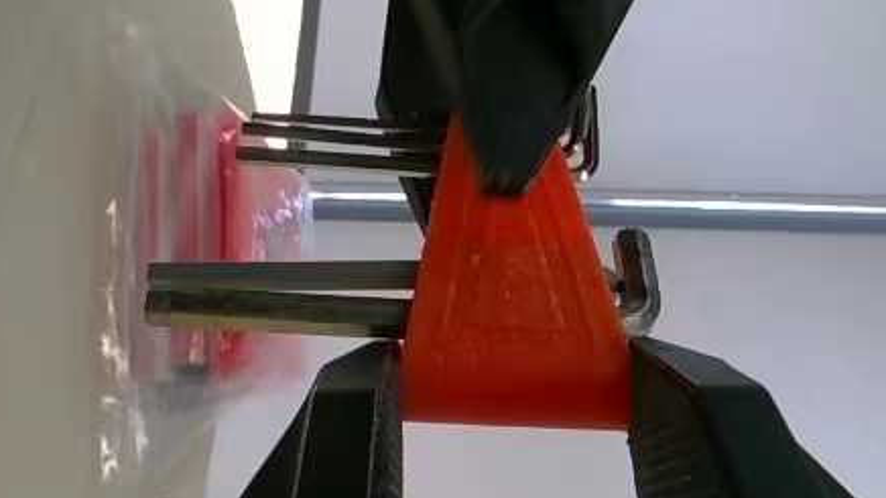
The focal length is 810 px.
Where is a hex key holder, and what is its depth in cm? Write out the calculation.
Location: (519, 314)
Edges: (420, 273), (609, 280)
Apparent span = sqrt((609 - 420)**2 + (280 - 273)**2) = 189 px
Actual span ~ 2.3 cm
Depth = focal length * actual span / apparent span = 810 * 2.3 / 189 = 9.9 cm
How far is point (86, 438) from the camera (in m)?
0.390
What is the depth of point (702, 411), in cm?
7.3
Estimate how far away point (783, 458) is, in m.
0.068
